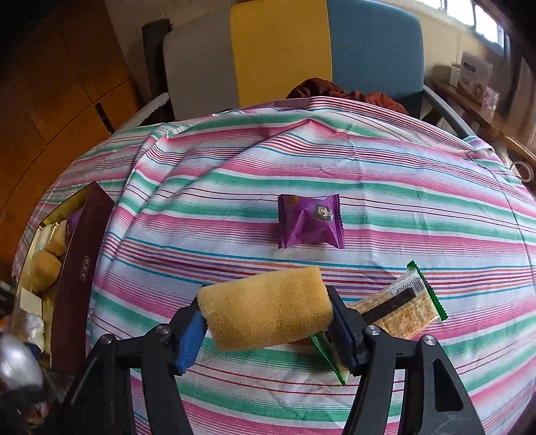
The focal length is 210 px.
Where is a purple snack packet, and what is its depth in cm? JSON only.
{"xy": [310, 223], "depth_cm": 16.5}
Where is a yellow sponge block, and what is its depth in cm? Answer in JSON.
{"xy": [268, 308], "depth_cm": 9.2}
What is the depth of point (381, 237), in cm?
17.9
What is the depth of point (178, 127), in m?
0.370
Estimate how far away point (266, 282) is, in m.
0.099
